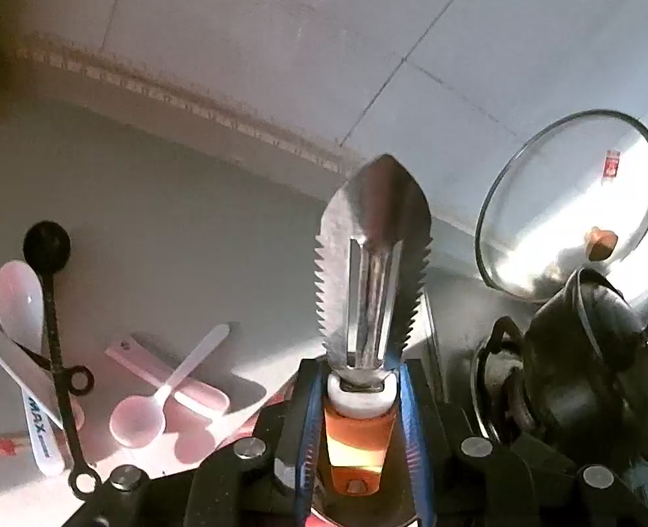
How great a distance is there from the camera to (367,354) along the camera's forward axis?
0.098 m

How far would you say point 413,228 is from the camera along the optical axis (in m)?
0.081

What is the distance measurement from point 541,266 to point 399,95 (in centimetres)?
39.8

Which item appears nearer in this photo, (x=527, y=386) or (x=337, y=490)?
(x=337, y=490)

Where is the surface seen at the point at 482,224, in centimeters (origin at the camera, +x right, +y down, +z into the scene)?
(22.0, -5.4, 53.6)

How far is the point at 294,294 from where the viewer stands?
38.9cm

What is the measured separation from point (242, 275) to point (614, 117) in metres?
0.510

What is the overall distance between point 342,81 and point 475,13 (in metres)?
0.167

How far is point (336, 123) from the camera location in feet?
1.524

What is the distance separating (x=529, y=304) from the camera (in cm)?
59.8

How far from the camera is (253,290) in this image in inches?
14.47

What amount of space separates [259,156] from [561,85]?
0.381 m

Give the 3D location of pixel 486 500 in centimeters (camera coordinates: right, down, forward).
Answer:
(2.9, 4.3, 6.0)

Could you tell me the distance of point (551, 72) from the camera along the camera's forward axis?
39.1 centimetres

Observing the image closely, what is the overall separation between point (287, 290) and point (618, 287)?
726 mm

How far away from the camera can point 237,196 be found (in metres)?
0.429

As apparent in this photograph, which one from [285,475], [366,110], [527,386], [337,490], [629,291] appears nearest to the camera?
[285,475]

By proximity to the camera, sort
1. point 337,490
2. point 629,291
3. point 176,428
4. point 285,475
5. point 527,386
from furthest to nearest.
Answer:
point 629,291 → point 527,386 → point 176,428 → point 337,490 → point 285,475

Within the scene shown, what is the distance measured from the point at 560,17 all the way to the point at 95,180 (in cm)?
51.8

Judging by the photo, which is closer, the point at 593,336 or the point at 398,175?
the point at 398,175

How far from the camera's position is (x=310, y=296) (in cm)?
39.8

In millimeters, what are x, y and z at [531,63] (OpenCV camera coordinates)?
(236, -233, 386)

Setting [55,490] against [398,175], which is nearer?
[398,175]
